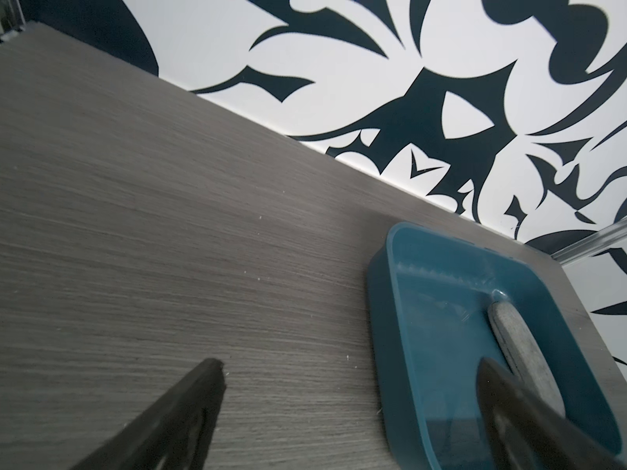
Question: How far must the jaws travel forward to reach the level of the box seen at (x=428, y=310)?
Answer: 21.7 cm

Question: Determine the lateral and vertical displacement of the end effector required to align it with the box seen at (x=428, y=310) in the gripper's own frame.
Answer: 12.3 cm to the right / 17.4 cm down

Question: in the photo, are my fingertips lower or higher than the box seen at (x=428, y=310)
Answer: lower

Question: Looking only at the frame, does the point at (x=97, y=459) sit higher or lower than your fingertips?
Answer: lower

